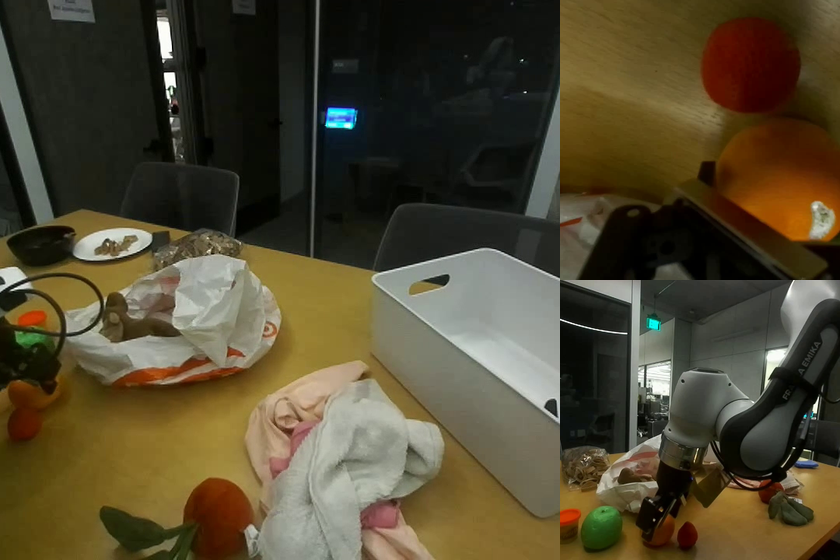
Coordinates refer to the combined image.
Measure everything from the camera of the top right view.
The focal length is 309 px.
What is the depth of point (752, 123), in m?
0.19
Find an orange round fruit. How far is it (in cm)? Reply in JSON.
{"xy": [785, 174], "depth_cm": 14.2}
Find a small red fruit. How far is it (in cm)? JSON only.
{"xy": [750, 64], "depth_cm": 12.4}
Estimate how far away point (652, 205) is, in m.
0.22
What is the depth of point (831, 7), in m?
0.15
